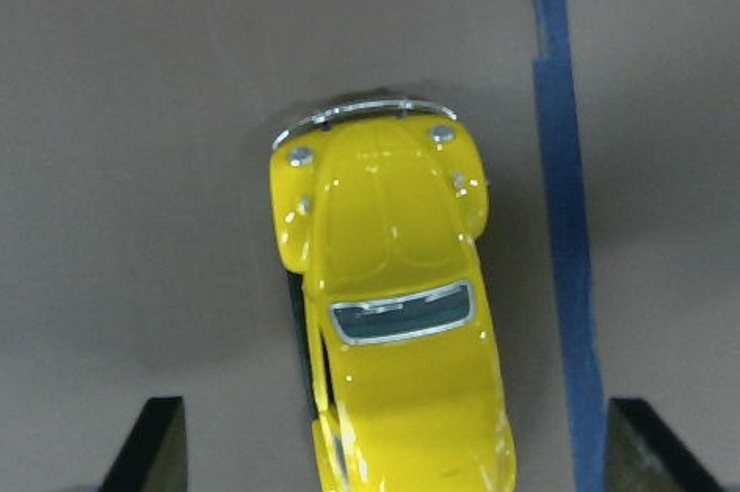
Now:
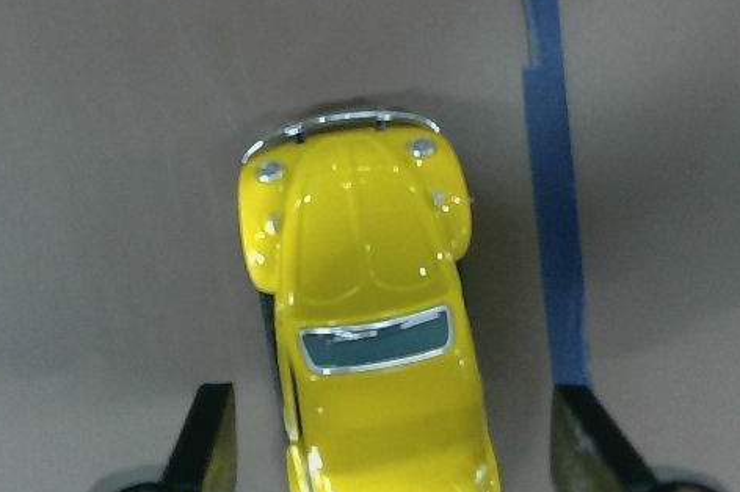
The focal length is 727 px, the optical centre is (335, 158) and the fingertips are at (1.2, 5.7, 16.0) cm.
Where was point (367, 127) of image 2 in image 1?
[390, 115]
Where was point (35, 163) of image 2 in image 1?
[74, 151]
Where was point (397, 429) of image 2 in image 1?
[421, 396]
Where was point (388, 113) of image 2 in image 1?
[408, 102]
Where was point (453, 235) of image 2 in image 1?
[472, 216]
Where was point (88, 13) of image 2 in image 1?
[126, 8]
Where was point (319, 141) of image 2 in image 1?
[345, 128]
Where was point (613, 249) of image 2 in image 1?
[619, 231]
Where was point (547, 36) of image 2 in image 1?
[556, 30]
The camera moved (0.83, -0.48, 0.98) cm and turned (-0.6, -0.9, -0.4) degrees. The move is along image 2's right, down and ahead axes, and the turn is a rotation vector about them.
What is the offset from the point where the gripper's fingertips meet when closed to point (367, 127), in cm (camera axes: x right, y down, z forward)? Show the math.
In image 1: (390, 115)
Lens distortion: small
With the camera's turn undone = (390, 115) rotated by (0.6, 0.9, 0.4) degrees = (402, 108)
Disparity in x = 402 - 367 = 35 px
Pixels from centre = 402 - 335 = 67 px
Depth = (focal length × move right - pixels from centre × move ahead) / disparity = (727 × 0.83 - 67 × 0.98) / 35 = (603.41 - 65.66) / 35 = 537.75 / 35 = 15.4 cm
Right of the camera = (x - centre x) × depth / focal length = (367 - 335) × 15.4 / 727 = 0.7 cm
Down from the camera = (y - centre y) × depth / focal length = (127 - 158) × 15.4 / 727 = -0.7 cm
From the fingertips = (right, down, depth) - fingertips = (0.7, -0.7, 15.4) - (1.2, 5.7, 16.0) = (-0.5, -6.4, -0.6) cm
Between the fingers? no
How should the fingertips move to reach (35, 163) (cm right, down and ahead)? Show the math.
In image 1: (74, 151)
Lens distortion: small
With the camera's turn undone = (74, 151) rotated by (0.6, 0.9, 0.4) degrees = (87, 142)
Disparity in x = 87 - 35 = 52 px
Pixels from centre = 87 - 335 = -248 px
Depth = (focal length × move right - pixels from centre × move ahead) / disparity = (727 × 0.83 - (-248) × 0.98) / 52 = (603.41 - (-243.04)) / 52 = 846.45 / 52 = 16.3 cm
Right of the camera = (x - centre x) × depth / focal length = (35 - 335) × 16.3 / 727 = -6.7 cm
Down from the camera = (y - centre y) × depth / focal length = (163 - 158) × 16.3 / 727 = 0.1 cm
From the fingertips = (right, down, depth) - fingertips = (-6.7, 0.1, 16.3) - (1.2, 5.7, 16.0) = (-7.9, -5.6, 0.3) cm
Between the fingers? no
